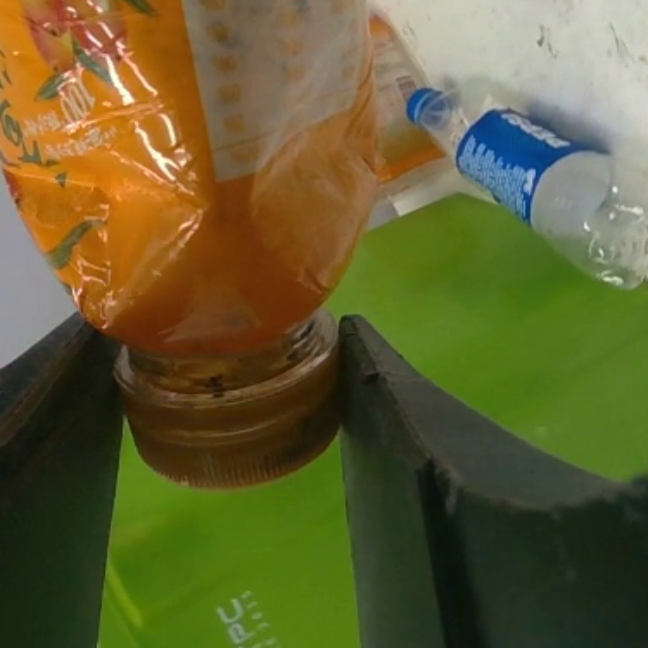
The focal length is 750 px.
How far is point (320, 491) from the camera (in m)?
0.404
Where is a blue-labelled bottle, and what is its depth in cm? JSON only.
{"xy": [546, 175], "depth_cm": 42.4}
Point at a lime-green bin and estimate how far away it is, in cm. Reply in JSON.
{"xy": [512, 336], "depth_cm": 44.4}
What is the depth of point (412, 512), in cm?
7.0
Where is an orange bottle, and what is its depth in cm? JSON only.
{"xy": [185, 78], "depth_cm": 8.6}
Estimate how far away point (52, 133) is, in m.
0.094
